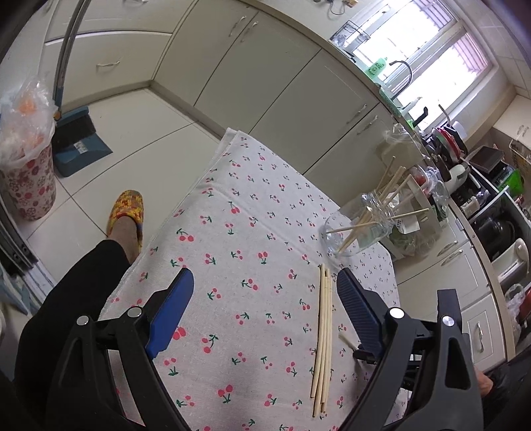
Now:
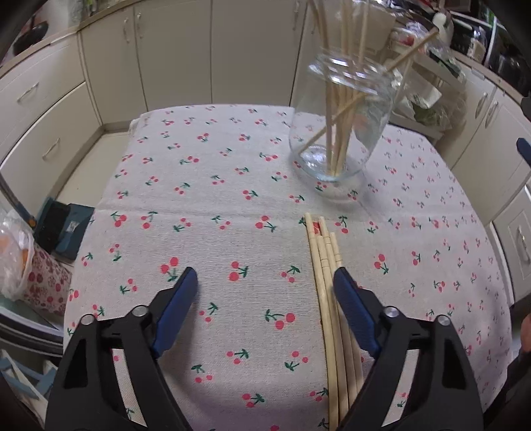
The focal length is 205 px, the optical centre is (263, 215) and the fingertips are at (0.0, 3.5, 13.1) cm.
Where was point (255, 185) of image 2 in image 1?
[303, 235]
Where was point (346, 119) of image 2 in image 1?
[359, 229]
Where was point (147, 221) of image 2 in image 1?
[252, 222]
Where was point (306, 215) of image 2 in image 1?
[322, 264]
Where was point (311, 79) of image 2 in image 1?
[358, 200]
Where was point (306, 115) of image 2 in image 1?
[344, 216]
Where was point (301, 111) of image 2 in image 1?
[342, 213]
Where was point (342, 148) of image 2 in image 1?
[349, 241]
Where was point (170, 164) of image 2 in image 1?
[264, 192]
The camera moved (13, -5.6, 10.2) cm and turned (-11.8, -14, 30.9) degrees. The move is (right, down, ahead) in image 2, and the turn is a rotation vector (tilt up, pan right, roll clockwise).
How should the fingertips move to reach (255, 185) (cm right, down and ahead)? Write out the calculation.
Same point in image 1: (303, 235)
Lens distortion: small
Without the rotation = (303, 235) rotated by (11.8, 14, -30.9) degrees = (351, 154)
Shift in x = 351 - 255 = 96 px
Pixels from centre = 351 - 263 = 88 px
Depth = (focal length * move right - pixels from centre * move ahead) / shift = (205 * 13 - 88 * 10.2) / 96 = (2665 - 897.6) / 96 = 1767.4 / 96 = 18.4 cm
Right of the camera = (x - centre x) * depth / focal length = (255 - 263) * 18.4 / 205 = -0.7 cm
Down from the camera = (y - centre y) * depth / focal length = (185 - 215) * 18.4 / 205 = -2.7 cm
Offset = (right, down, depth) - fingertips = (-0.7, -2.7, 18.4) - (0.0, 3.5, 13.1) = (-0.7, -6.2, 5.3) cm
Between the fingers? no
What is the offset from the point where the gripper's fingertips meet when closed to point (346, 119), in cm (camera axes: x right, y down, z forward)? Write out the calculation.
Same point in image 1: (359, 229)
Lens distortion: too large to triangulate
Estimated depth ≈ 13.7 cm
Right of the camera ≈ 6.4 cm
Down from the camera ≈ -7.4 cm
Offset = (right, down, depth) - fingertips = (6.4, -7.4, 13.7) - (0.0, 3.5, 13.1) = (6.4, -10.9, 0.6) cm
Between the fingers? no
